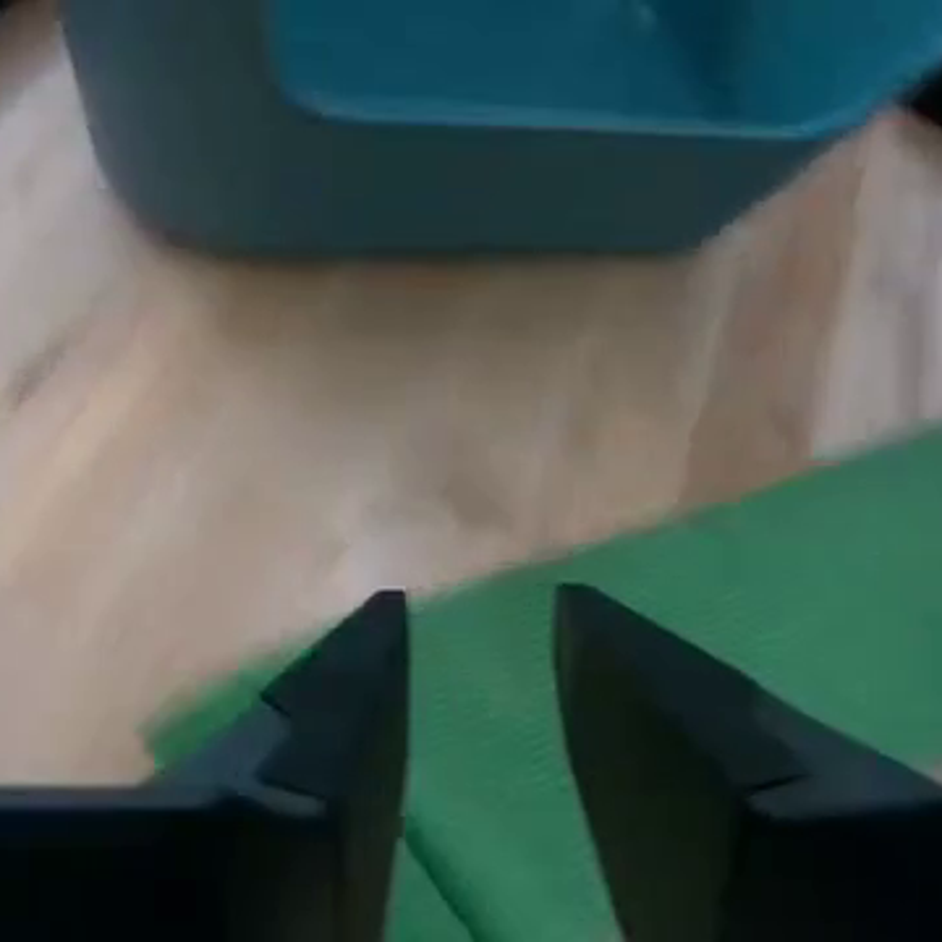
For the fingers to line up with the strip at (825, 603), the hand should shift 0.12 m to the right.
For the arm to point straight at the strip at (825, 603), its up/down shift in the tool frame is 0.08 m down.
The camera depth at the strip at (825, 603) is 0.27 m.
